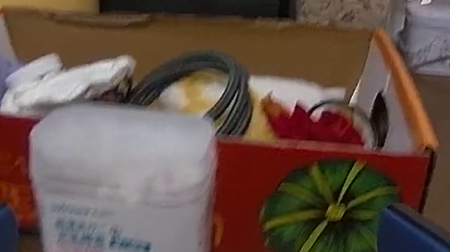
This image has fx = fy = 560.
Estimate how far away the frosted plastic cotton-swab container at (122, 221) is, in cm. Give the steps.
Real span ≈ 6.4 cm
Opposite edges: (36, 211), (212, 222)
Apparent span = √((212 - 36)² + (222 - 211)²) = 176 px
Distance = focal length × real span / apparent span = 560 × 6.4 / 176 = 20.4 cm
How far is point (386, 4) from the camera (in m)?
0.552
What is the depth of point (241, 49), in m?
0.439
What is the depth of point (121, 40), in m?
0.459
